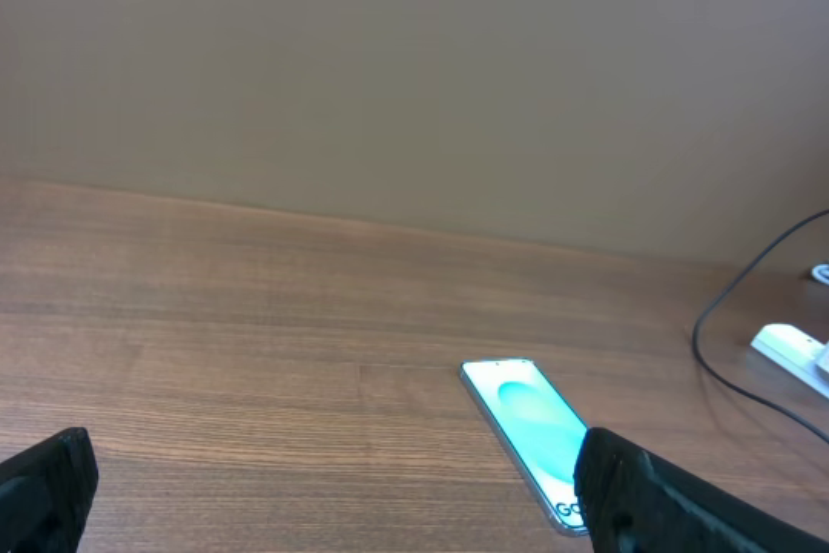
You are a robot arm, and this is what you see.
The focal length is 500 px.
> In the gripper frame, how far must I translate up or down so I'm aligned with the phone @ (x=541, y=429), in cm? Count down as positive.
17.8
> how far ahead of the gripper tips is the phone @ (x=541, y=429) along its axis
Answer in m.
0.197
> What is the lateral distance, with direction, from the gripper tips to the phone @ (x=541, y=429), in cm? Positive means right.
14.1
